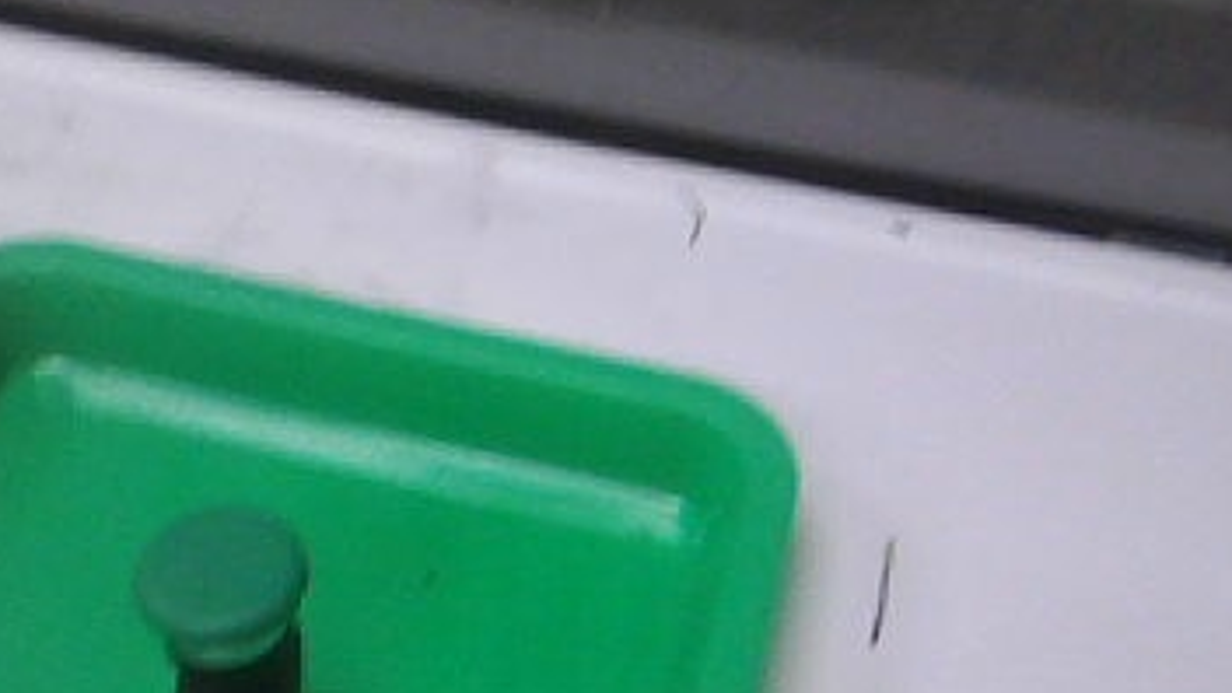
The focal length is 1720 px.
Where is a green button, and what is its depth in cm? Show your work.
Location: (225, 568)
Endpoints: (150, 621), (301, 546)
Span in the image = sqrt((301 - 150)^2 + (621 - 546)^2) = 169 px
Actual span ≈ 3.7 cm
Distance from the camera = focal length * actual span / span in the image = 1720 * 3.7 / 169 = 37.7 cm
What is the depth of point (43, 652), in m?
0.452
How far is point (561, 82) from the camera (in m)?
0.600
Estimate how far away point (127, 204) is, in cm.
57.9
